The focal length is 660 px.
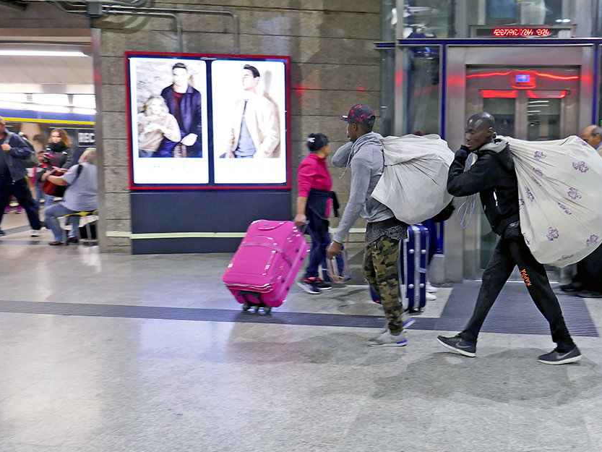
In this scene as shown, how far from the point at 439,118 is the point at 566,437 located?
4.17 m

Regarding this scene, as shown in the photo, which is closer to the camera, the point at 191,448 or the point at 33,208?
the point at 191,448

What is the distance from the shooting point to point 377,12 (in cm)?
906

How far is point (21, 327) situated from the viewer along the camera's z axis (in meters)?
5.28

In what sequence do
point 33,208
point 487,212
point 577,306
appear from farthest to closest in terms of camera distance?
1. point 33,208
2. point 577,306
3. point 487,212

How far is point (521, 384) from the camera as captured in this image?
3921 mm

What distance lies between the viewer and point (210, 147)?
28.7ft

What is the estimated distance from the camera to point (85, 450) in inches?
121

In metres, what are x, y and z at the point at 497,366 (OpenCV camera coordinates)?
(1.25, 0.89, 4.25)

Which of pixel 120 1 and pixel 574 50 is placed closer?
pixel 574 50

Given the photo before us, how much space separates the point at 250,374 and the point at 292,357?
1.44 feet

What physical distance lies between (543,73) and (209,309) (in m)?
4.07

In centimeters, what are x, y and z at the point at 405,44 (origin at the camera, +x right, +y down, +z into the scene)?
(105, -184, 672)

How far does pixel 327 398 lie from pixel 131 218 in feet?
18.8

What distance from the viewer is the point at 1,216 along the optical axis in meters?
10.4

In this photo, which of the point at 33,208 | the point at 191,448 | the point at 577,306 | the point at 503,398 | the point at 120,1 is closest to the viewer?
the point at 191,448

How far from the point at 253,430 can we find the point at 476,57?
4780mm

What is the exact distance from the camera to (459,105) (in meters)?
6.74

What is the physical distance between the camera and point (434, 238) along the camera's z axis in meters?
6.65

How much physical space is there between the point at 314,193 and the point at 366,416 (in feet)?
11.1

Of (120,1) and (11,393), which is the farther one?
(120,1)

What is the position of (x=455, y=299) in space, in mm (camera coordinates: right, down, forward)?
(1443, 681, 6208)

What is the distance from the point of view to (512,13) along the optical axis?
6676 millimetres
